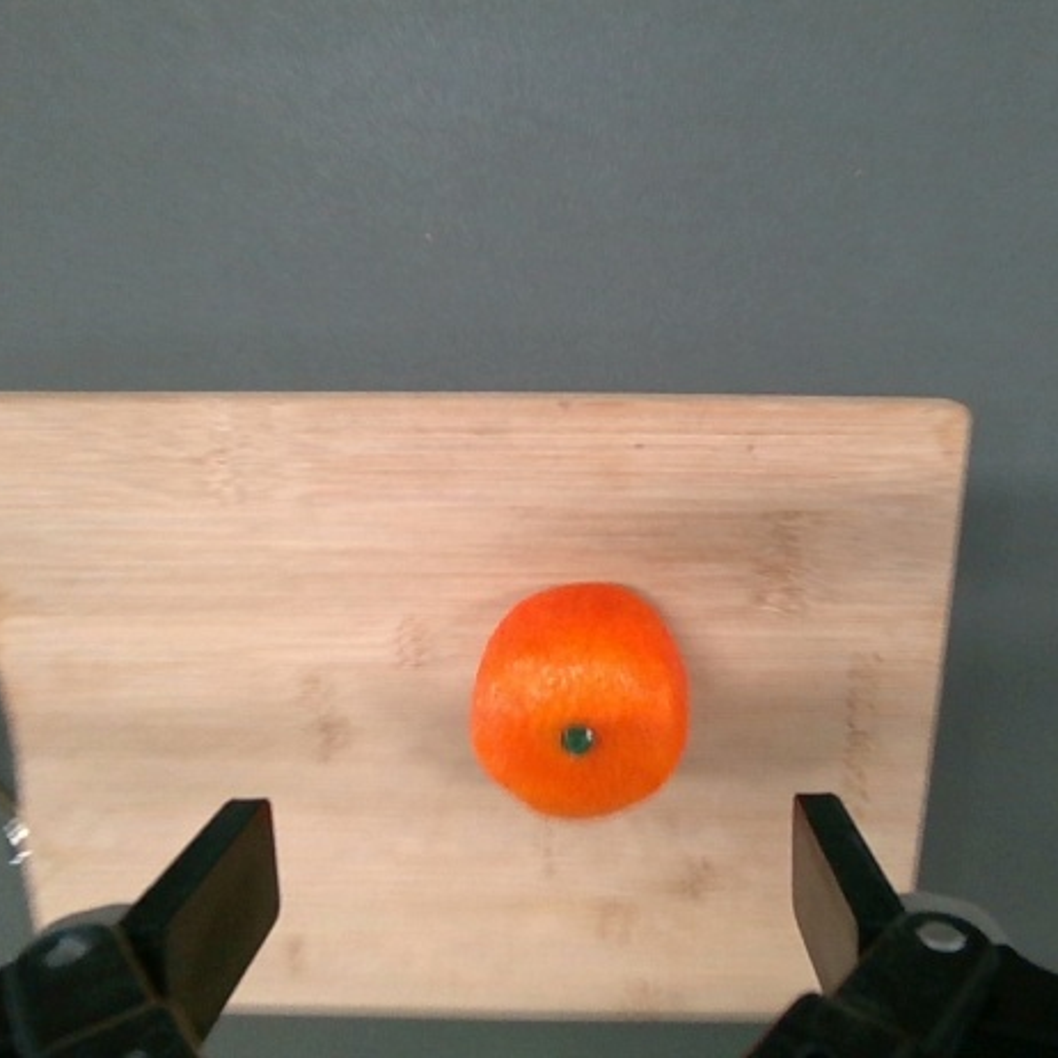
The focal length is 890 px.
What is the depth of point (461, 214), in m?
0.279
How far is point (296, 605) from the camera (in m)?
0.301
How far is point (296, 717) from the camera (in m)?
0.313
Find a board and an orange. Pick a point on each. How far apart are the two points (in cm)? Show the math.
Board: pixel (266, 555), depth ≈ 29.7 cm
Orange: pixel (580, 699), depth ≈ 25.0 cm
Offset across the image ≈ 11.3 cm
Depth offset = 29.7 - 25.0 = 4.7 cm
Distance = √(offset across the image² + depth offset²) = √(11.3² + 4.7²) = 12.2 cm
